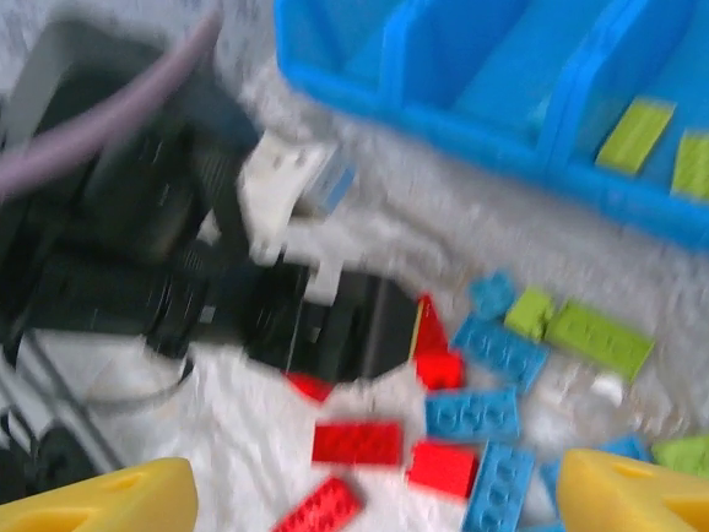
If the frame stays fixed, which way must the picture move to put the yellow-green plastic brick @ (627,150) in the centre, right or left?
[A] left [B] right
A

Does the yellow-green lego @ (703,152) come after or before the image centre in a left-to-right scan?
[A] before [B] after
B

